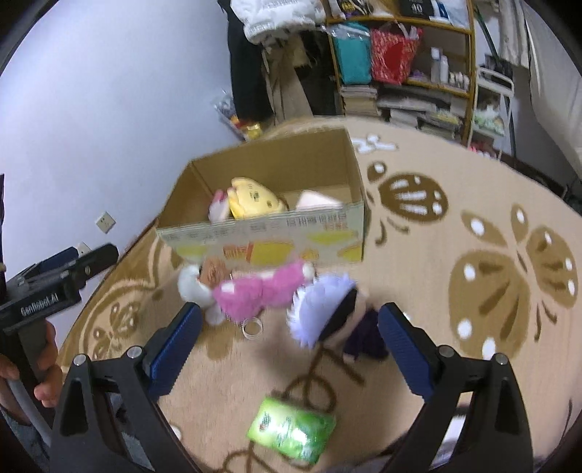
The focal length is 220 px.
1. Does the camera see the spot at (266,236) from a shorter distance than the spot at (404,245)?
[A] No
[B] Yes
[B] Yes
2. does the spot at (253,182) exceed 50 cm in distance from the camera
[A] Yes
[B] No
[B] No
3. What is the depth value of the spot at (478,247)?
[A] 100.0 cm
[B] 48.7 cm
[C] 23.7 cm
[C] 23.7 cm
